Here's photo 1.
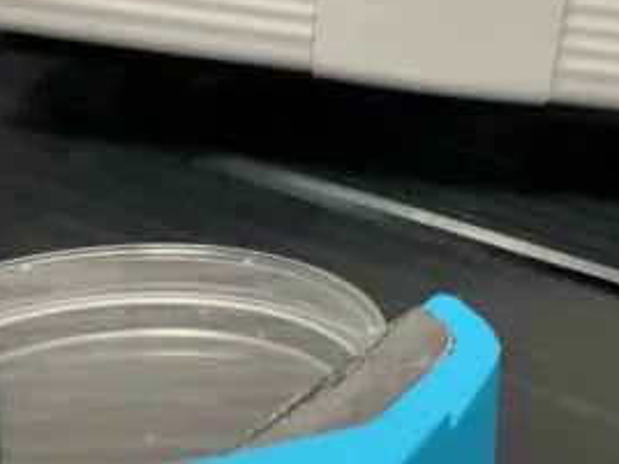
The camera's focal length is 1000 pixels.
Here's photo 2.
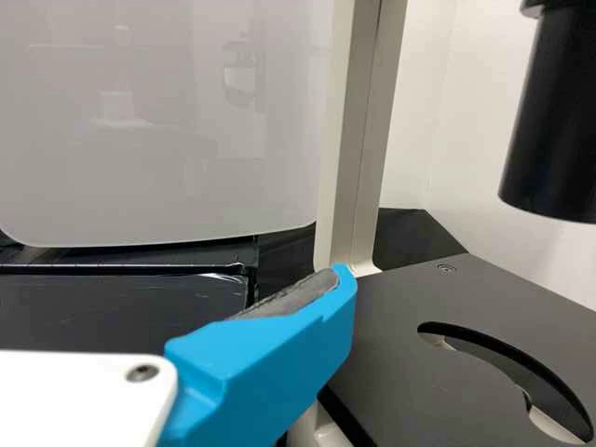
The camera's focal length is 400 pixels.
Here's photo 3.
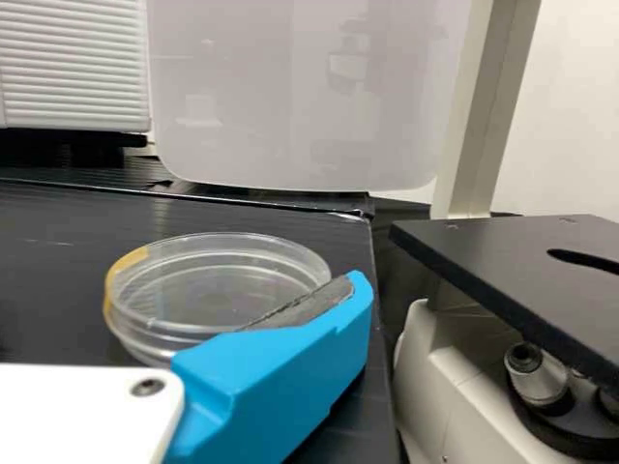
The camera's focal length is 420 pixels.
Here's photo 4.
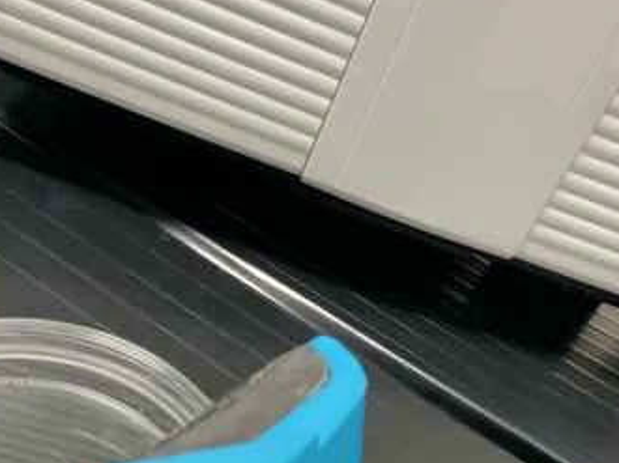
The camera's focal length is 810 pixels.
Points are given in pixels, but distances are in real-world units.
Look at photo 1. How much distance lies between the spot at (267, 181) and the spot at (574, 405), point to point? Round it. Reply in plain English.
A straight line from the spot at (267, 181) to the spot at (574, 405) would be 0.16 meters long.
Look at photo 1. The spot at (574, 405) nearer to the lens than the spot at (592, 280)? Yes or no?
yes
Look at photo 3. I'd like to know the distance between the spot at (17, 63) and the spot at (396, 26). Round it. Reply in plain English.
The direct distance between the spot at (17, 63) and the spot at (396, 26) works out to 0.34 meters.
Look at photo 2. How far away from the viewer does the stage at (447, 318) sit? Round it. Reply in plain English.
The estimated depth of the stage at (447, 318) from the camera is 0.23 meters.
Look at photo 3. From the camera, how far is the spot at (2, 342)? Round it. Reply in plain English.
The camera sees the spot at (2, 342) at a depth of 0.16 meters.
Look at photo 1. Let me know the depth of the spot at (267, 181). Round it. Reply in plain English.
The spot at (267, 181) lies at roughly 0.37 meters from the camera.
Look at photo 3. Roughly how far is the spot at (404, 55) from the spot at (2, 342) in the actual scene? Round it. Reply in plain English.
The Euclidean distance from the spot at (404, 55) to the spot at (2, 342) measures 0.34 meters.
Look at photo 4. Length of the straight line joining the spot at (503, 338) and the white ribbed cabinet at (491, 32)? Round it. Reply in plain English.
Between the spot at (503, 338) and the white ribbed cabinet at (491, 32), the distance is 0.13 meters.
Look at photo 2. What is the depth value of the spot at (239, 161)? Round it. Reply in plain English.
The distance from the camera to the spot at (239, 161) is 0.34 meters.
